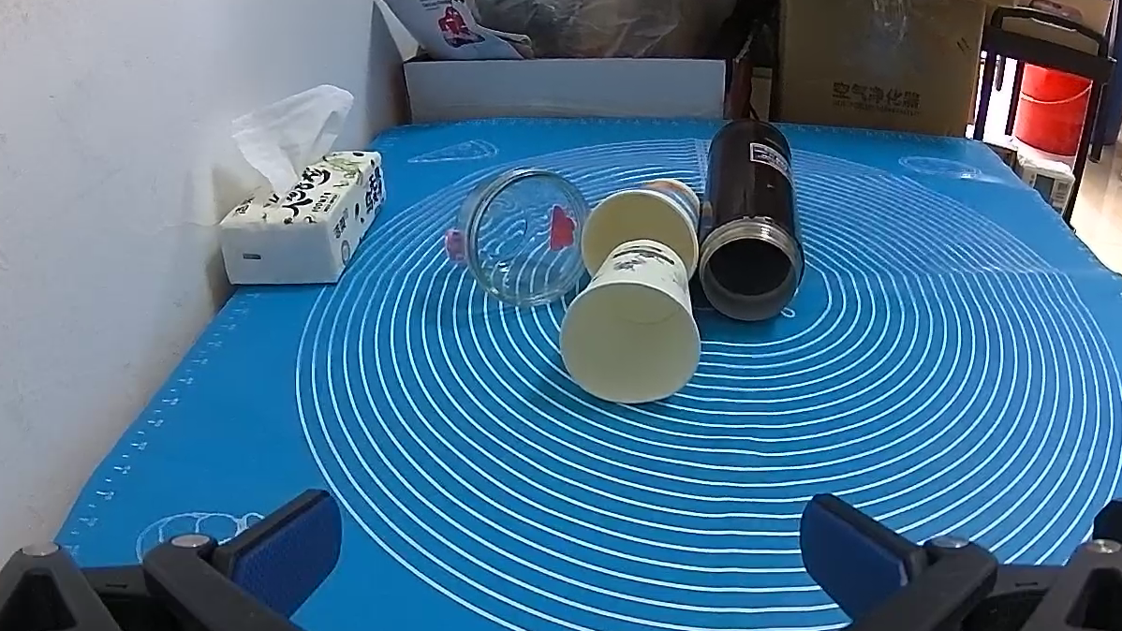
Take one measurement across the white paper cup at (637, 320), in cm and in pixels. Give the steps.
Real size ≈ 6.6 cm
Opposite edges: (561, 329), (693, 315)
Size in the image = √((693 - 561)² + (329 - 315)²) = 133 px
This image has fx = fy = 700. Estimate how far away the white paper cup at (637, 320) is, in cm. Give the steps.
Distance from the camera = focal length · real size / size in the image = 700 · 6.6 / 133 = 34.7 cm
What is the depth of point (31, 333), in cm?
29.3
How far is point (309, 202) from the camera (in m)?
0.464
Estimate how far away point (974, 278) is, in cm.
45.0
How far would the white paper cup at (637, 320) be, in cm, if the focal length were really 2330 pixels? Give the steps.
Distance from the camera = focal length · real size / size in the image = 2330 · 6.6 / 133 = 115.6 cm
